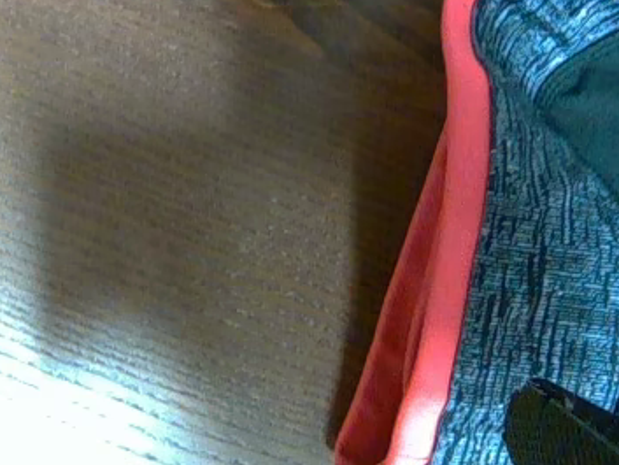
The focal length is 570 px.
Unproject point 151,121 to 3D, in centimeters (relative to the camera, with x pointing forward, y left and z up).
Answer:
(16.8, 4.8, 3.4)

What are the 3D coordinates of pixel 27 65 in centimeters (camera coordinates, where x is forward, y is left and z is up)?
(15.9, 8.4, 5.0)

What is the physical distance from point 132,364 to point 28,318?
0.03 metres

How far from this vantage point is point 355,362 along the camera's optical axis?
18.5 centimetres

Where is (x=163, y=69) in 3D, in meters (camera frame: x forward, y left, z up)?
(0.169, 0.045, 0.050)

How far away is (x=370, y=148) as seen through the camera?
186 mm

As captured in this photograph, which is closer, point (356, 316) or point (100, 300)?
point (100, 300)

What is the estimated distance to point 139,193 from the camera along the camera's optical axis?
16.7cm

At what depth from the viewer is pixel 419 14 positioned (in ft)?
0.63

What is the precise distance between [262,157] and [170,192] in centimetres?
3.0

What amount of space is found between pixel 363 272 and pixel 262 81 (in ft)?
0.23

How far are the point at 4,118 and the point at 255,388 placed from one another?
0.11m

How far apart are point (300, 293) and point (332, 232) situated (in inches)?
0.86

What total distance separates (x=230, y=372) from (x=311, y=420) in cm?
3.0

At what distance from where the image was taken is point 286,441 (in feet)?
0.59

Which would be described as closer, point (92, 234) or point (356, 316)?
point (92, 234)

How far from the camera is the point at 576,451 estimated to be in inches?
3.28

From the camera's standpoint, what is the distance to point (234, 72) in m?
0.17

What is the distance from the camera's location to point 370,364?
0.595ft

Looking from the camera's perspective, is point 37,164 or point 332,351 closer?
point 37,164

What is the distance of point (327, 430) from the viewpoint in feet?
0.60
